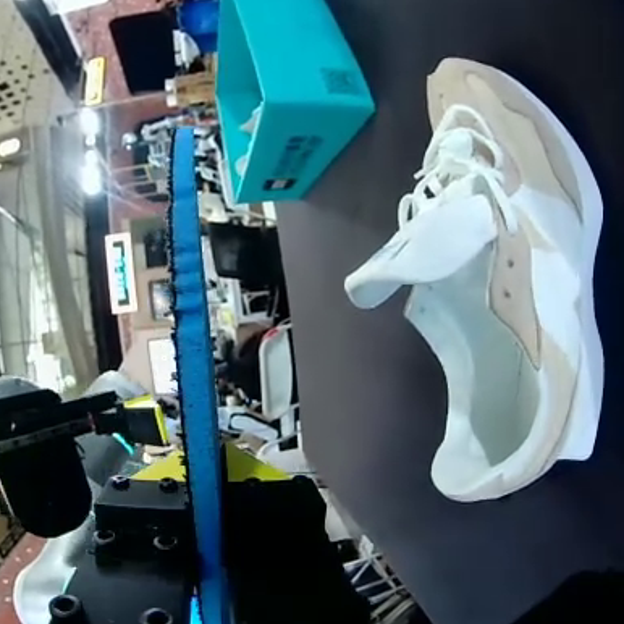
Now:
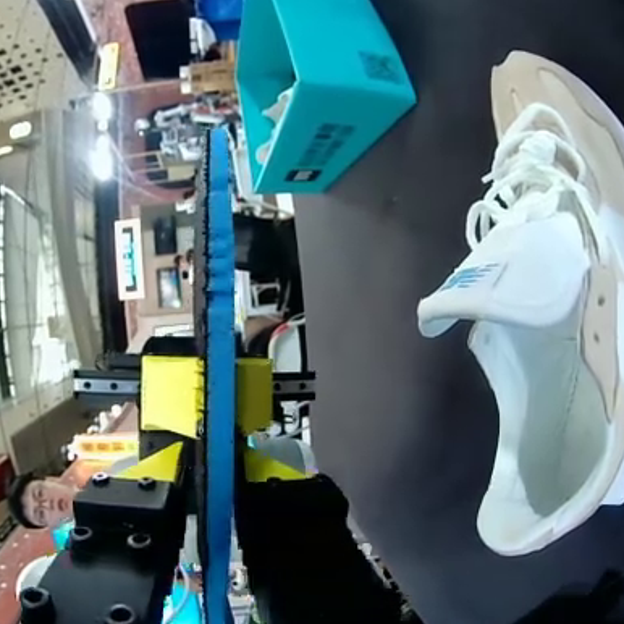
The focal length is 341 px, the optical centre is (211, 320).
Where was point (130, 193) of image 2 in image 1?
[119, 207]
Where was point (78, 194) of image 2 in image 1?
[68, 210]
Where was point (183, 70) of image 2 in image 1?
[168, 83]
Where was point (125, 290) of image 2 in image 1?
[117, 303]
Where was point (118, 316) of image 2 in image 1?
[112, 330]
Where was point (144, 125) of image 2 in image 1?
[131, 139]
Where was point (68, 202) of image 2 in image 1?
[59, 218]
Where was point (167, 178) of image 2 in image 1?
[155, 191]
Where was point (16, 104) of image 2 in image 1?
[4, 121]
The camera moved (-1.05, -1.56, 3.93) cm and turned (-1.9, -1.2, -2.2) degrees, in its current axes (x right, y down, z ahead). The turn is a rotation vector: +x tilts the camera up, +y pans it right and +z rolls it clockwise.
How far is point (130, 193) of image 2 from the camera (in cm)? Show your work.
Same point in image 1: (119, 207)
Lens distortion: too large to triangulate
Depth: about 654.0 cm
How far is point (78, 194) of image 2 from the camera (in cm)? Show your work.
Same point in image 1: (68, 210)
Lens distortion: too large to triangulate
Depth: about 627.2 cm
